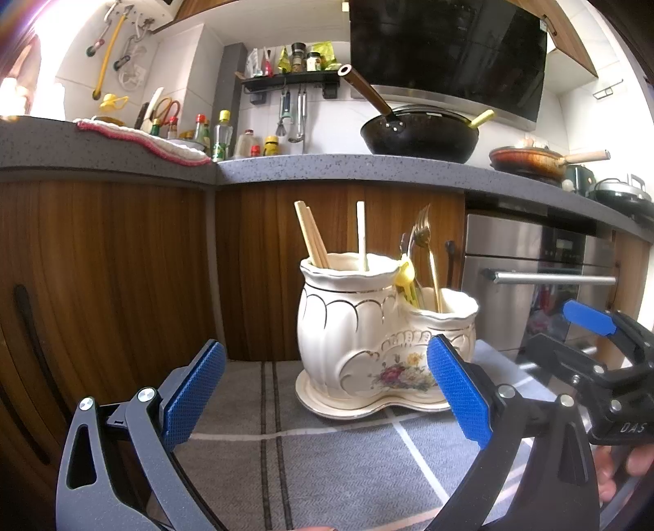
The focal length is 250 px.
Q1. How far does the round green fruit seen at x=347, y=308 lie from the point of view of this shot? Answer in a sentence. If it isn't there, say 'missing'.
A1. missing

Q2. Locate a cream ceramic double utensil holder and estimate the distance from the camera (centimetres). If it isn't there, say 'missing'.
A2. x=359, y=343, 18.3 cm

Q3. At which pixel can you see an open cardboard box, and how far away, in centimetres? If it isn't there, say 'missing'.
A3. missing

Q4. Need depth of the grey checked cloth seen at x=327, y=461 from the camera. Tell me briefly. If it isn't there, say 'missing'.
A4. Estimated at 16.5 cm.

Q5. Under 70 cm from the camera, pixel x=467, y=168? Return a boolean.
A5. true

Q6. distance from camera to pixel x=190, y=172? Tell me briefly.
A6. Roughly 31.7 cm from the viewpoint.

